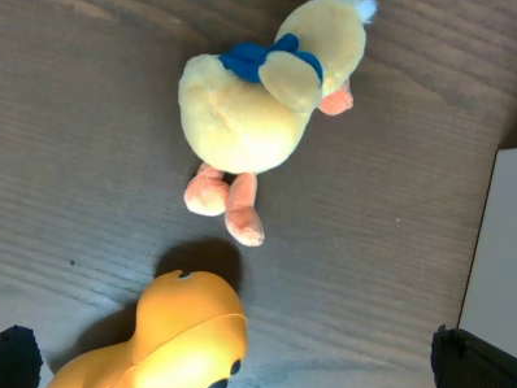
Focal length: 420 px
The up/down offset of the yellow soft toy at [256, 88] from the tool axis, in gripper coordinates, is 31 mm up.
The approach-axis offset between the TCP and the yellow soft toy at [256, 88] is 140 mm.
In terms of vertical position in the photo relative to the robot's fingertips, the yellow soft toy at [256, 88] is further up.
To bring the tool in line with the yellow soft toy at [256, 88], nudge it right.
